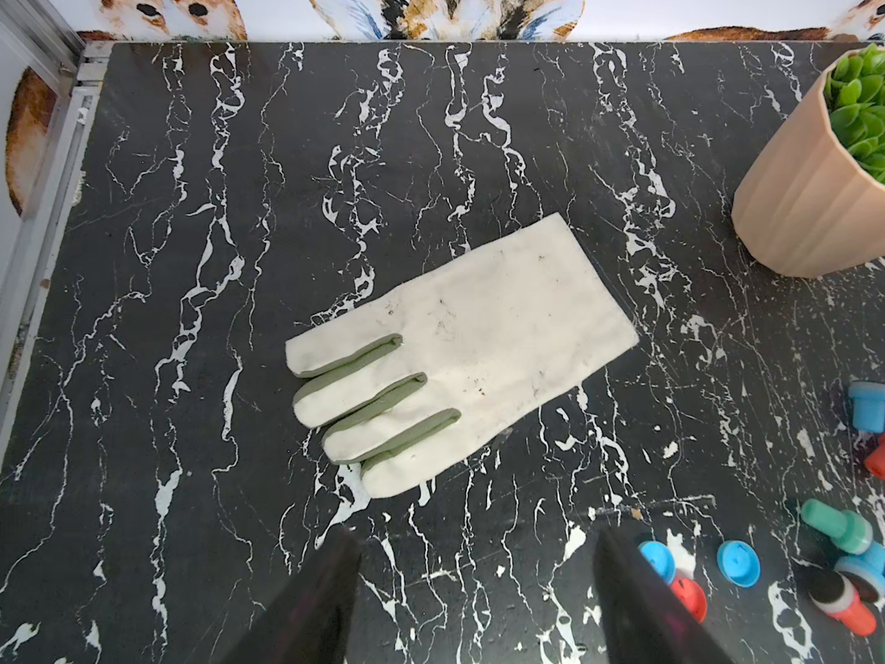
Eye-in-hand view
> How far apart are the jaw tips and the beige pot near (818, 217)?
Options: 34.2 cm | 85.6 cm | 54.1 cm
34.2 cm
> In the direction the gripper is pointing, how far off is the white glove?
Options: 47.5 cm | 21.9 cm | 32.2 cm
21.9 cm
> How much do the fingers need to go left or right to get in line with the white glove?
left by 0.1 cm
